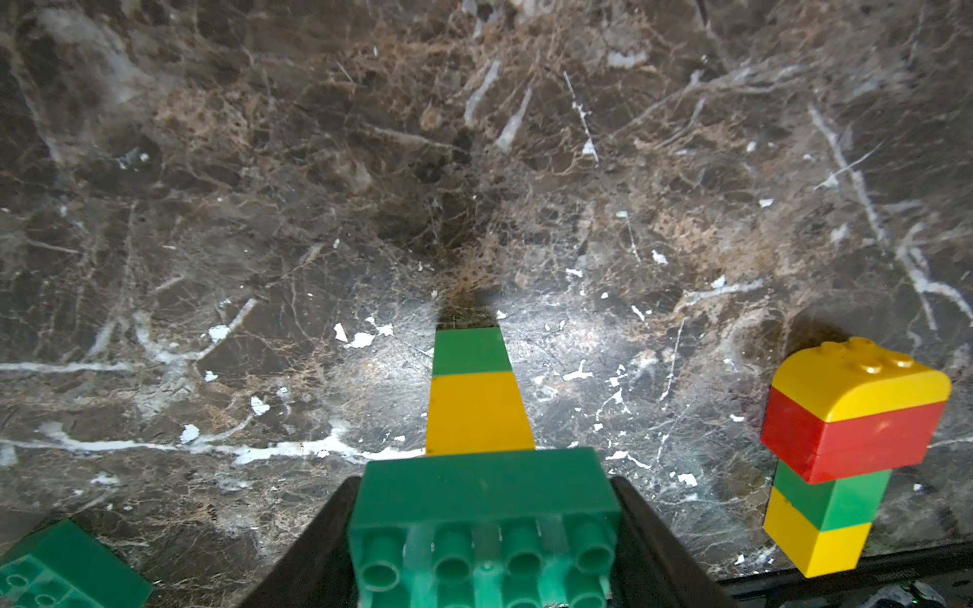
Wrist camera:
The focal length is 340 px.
Query: how far left right up down to get on the yellow brick seen at 475,412
Result: Left 2 millimetres and up 7 millimetres
Query: What is the depth gap between the gripper fingertips and the small green brick seen at 471,350, along the approach direction only?
Result: 60 millimetres
Query: How far would the fingers have to move in a straight line to touch the green oblong lego brick seen at 484,494?
Result: 15 millimetres
